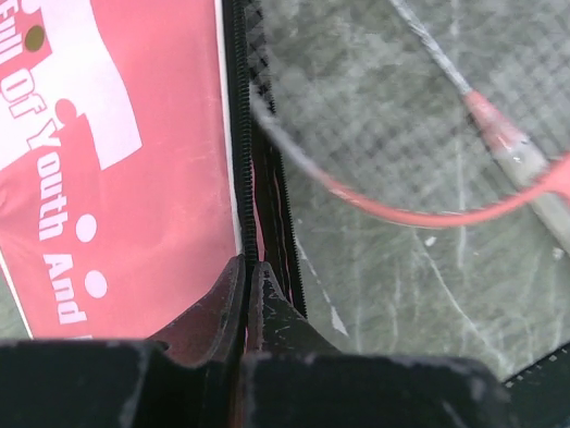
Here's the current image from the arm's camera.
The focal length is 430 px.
which is deeper the point at column 152, row 180 or the point at column 322, row 283
Format: JSON Answer: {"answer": "point at column 322, row 283"}
I'm trying to figure out if the point at column 560, row 89 or the point at column 123, row 248 is closer to the camera. Which? Format: JSON Answer: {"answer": "point at column 123, row 248"}
ok so the point at column 407, row 132 and the point at column 36, row 19, which one is further away from the camera in this shot
Format: JSON Answer: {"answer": "point at column 407, row 132"}
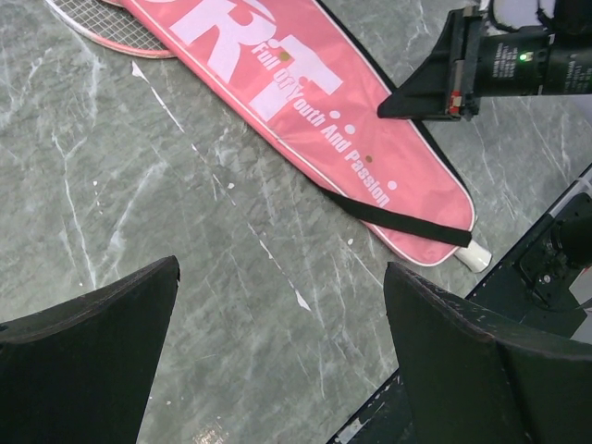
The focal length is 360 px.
which is deeper the point at column 380, row 150 or the point at column 33, row 389
Format: JSON Answer: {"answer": "point at column 380, row 150"}
I'm trying to figure out if the point at column 542, row 171 or the point at column 210, row 84 is closer to the camera. Which? Format: JSON Answer: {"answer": "point at column 210, row 84"}
ok so the point at column 67, row 370 and the point at column 349, row 123, which one is further away from the camera in this shot
Format: JSON Answer: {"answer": "point at column 349, row 123"}
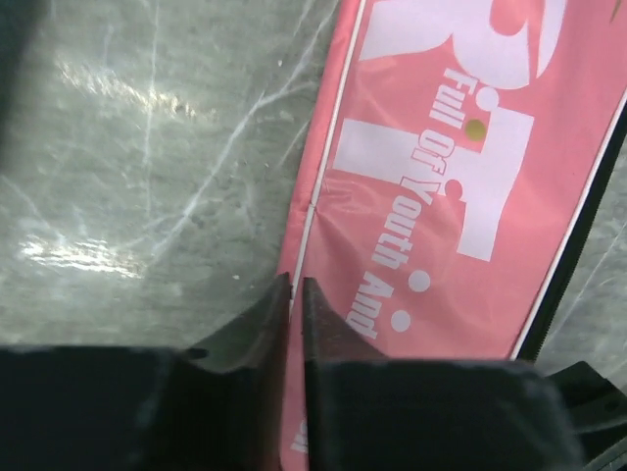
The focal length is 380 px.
which is deeper the point at column 432, row 409 or the point at column 601, row 156
Format: JSON Answer: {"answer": "point at column 601, row 156"}
